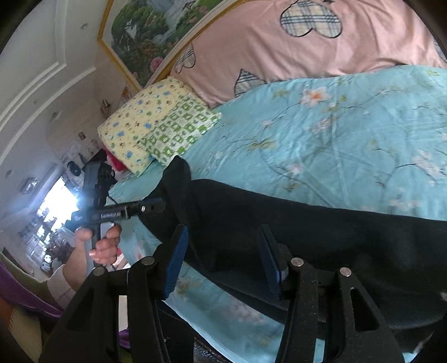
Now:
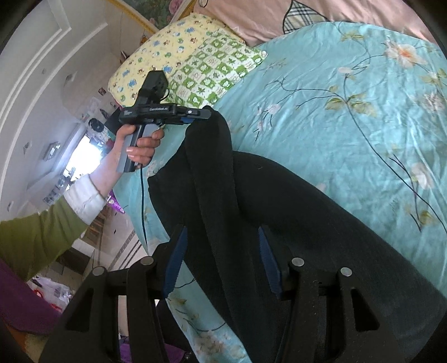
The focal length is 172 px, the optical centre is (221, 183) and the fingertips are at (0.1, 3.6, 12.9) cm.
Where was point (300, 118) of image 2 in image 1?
[232, 158]
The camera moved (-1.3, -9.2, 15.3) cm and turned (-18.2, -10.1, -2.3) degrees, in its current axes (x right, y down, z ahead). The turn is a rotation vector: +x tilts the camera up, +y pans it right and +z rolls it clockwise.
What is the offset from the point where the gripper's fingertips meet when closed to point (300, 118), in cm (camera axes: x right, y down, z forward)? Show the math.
In image 1: (232, 158)
Lens distortion: too large to triangulate
Estimated depth ≈ 22.2 cm
Right of the camera ≈ 11.7 cm
Down from the camera ≈ -9.7 cm
Offset = (right, down, depth) − fingertips = (11.7, -9.7, 22.2) − (0.1, 3.6, 12.9) = (11.6, -13.3, 9.3) cm
Between the fingers? no
